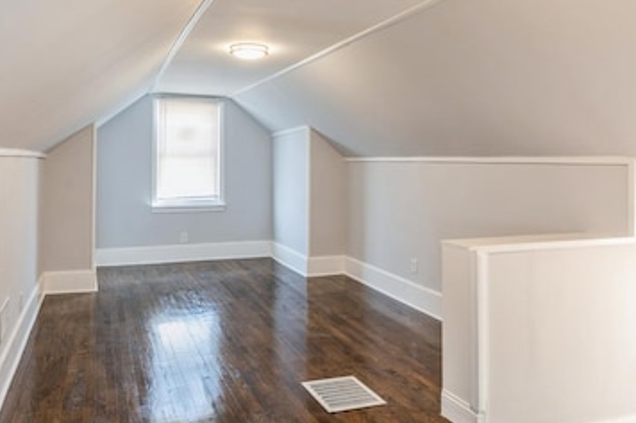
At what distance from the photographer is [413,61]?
3177 mm

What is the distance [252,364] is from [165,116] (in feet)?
13.0

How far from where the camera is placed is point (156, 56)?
11.5 feet

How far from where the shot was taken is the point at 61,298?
4731 mm

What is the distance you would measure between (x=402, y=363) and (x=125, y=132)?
171 inches

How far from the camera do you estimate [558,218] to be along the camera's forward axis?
3.35 meters

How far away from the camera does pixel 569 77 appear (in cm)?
252

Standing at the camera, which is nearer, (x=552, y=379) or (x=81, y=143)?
(x=552, y=379)

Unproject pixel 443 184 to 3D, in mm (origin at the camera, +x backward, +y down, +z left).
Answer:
(-4327, -231, -992)

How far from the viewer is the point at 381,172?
522 cm

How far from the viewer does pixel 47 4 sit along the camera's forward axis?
1.21 m

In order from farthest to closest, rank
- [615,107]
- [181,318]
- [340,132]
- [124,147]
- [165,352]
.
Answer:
[124,147], [340,132], [181,318], [165,352], [615,107]

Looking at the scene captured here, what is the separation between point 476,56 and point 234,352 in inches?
93.9

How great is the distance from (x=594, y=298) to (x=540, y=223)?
2.53ft

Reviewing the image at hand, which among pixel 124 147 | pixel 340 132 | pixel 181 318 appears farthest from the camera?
pixel 124 147

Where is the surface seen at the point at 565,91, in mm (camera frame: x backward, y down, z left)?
(-2630, -592, -1191)

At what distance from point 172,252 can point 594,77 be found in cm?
518

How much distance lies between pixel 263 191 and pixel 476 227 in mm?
3446

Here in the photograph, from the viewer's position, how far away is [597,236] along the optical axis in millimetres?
2861

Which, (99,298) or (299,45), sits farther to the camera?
(99,298)

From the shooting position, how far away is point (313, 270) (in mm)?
5873

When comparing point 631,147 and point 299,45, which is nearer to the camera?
point 631,147

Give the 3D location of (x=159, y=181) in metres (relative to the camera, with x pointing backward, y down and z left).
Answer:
(-6.42, -0.39, 1.99)
